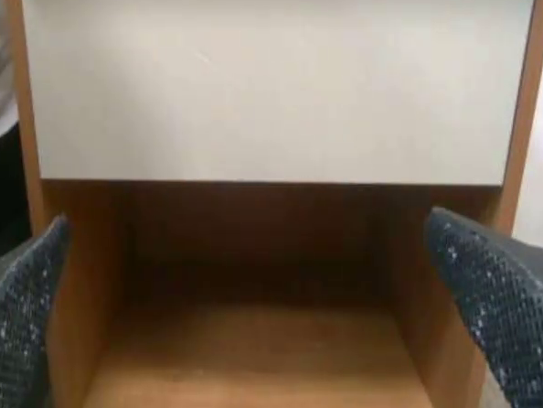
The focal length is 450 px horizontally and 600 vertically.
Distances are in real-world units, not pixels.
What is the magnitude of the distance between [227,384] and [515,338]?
45.6 centimetres

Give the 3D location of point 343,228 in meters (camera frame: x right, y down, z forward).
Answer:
(0.109, 0.028, 0.715)

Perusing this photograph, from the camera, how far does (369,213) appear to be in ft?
2.316

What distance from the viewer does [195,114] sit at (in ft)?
1.115

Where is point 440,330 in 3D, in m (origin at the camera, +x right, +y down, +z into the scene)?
(0.178, 0.102, 0.507)

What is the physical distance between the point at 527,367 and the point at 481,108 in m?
0.295

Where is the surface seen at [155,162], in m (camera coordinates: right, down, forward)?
(-0.092, -0.025, 0.347)

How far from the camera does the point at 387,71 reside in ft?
1.125

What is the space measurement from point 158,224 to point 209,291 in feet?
0.404

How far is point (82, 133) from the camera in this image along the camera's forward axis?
0.336 meters

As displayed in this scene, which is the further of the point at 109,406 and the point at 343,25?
the point at 109,406

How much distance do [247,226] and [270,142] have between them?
36.1cm

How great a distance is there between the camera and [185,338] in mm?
570

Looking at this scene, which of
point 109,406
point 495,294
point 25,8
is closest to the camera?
point 495,294

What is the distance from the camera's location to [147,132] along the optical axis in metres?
0.340

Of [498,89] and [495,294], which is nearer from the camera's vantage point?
[495,294]

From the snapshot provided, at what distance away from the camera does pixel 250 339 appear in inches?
22.79

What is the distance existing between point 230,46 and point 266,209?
0.384 metres

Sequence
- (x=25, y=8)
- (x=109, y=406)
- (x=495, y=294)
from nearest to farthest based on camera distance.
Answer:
(x=495, y=294)
(x=25, y=8)
(x=109, y=406)

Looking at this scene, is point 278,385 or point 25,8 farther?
point 278,385

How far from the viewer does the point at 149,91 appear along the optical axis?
0.332 metres

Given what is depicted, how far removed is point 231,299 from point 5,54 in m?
0.375

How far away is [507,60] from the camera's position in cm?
34.8
